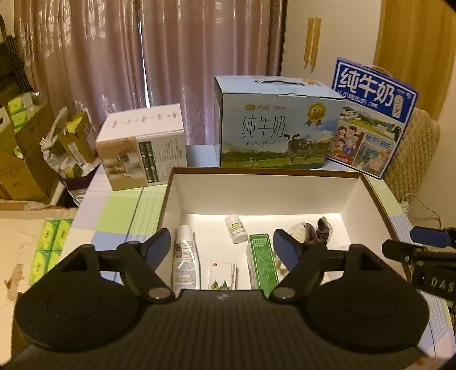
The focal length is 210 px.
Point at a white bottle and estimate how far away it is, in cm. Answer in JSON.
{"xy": [236, 230], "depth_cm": 35.9}
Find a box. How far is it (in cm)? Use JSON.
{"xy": [140, 144], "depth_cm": 38.4}
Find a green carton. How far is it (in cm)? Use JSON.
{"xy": [260, 260], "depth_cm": 28.5}
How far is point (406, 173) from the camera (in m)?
0.621
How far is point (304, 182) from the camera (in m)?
0.351
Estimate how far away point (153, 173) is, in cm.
44.1
